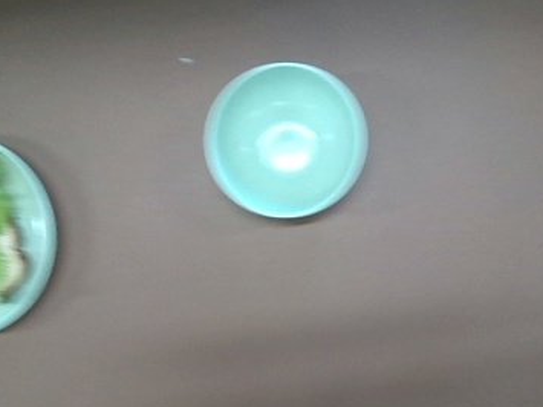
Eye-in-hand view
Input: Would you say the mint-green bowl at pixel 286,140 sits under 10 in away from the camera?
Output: no
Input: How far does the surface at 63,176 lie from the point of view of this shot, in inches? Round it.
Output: It's about 23 in away.
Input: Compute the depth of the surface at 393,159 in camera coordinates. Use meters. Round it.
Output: Roughly 0.57 m.
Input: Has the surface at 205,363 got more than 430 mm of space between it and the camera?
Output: yes
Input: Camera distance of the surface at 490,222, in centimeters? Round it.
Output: Around 56 cm.
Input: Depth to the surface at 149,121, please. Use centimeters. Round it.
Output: Somewhere near 58 cm.
